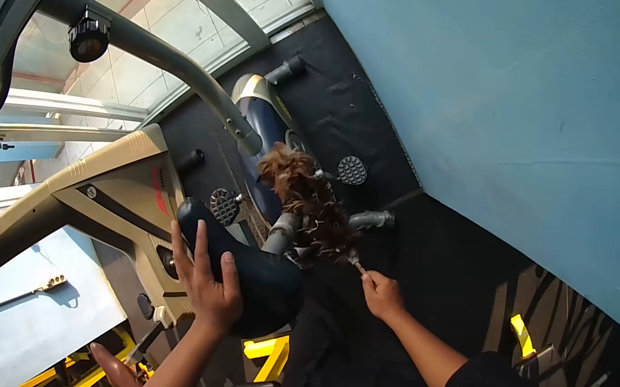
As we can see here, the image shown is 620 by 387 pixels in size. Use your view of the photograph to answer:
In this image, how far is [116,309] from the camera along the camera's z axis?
4.937 ft

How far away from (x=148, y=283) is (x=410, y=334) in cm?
95.2

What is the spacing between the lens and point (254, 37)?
1077 mm

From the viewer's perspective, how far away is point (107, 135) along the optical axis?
3.765ft

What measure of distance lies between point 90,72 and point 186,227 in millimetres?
1989

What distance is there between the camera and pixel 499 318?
1.108 metres

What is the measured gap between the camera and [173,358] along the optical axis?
0.310 m

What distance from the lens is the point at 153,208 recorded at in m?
1.046

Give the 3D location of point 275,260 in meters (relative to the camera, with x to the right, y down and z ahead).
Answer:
(-0.053, 0.103, 0.422)

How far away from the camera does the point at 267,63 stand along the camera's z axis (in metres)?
1.197

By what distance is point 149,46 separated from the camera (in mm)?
441

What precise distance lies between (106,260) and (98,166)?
121.6 centimetres

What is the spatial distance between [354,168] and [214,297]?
78.1 cm

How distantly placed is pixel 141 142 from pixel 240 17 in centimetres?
67.9

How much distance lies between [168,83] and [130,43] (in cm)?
102.5

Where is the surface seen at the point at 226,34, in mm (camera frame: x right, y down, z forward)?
(-421, -809, 1212)

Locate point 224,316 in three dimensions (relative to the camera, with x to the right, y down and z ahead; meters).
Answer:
(-0.119, 0.172, 0.352)

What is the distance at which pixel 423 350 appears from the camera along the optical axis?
15.83 inches
